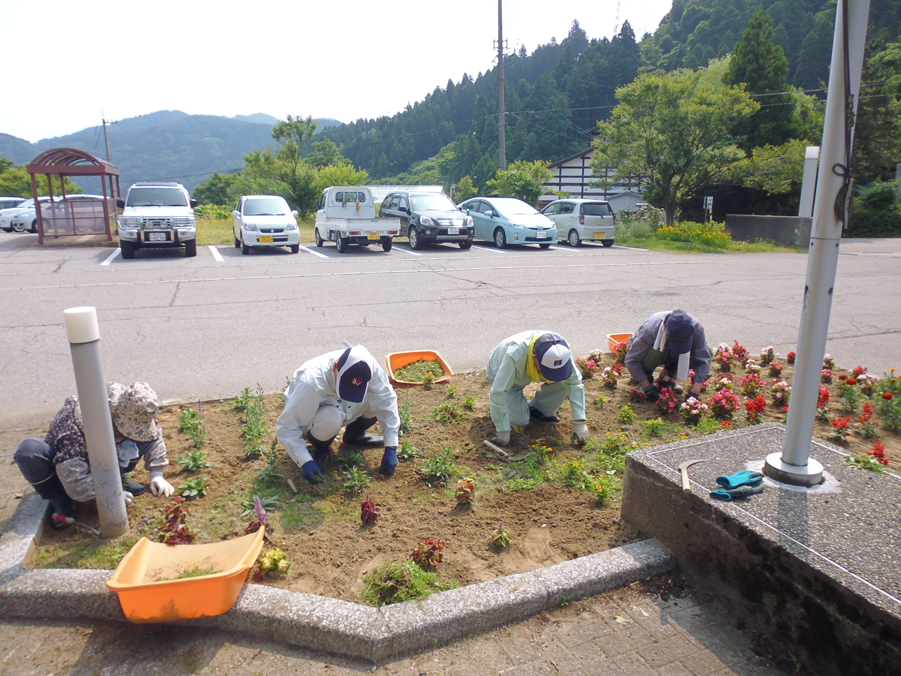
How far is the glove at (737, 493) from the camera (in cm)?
267.2
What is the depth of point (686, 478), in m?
2.83
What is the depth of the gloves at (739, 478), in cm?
296.6
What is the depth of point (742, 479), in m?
2.94
